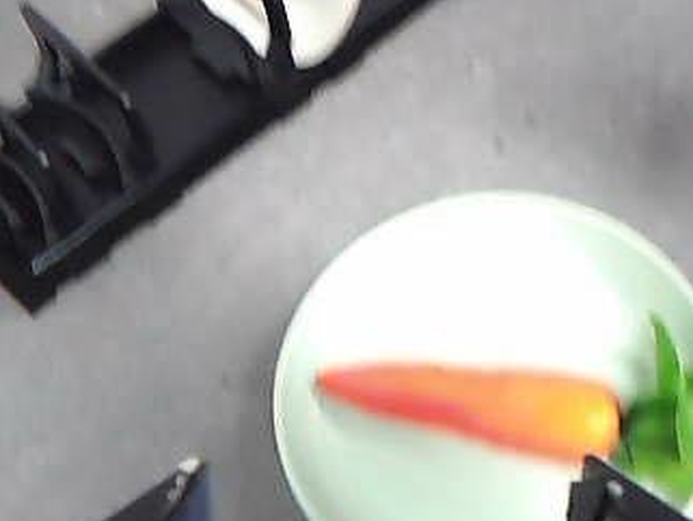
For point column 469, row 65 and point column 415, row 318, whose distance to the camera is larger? Point column 469, row 65
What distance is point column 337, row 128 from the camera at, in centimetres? 56.1 cm
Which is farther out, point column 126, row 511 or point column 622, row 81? Point column 622, row 81
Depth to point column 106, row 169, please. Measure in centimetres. 54.9 cm
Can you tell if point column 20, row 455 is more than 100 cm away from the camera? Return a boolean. False
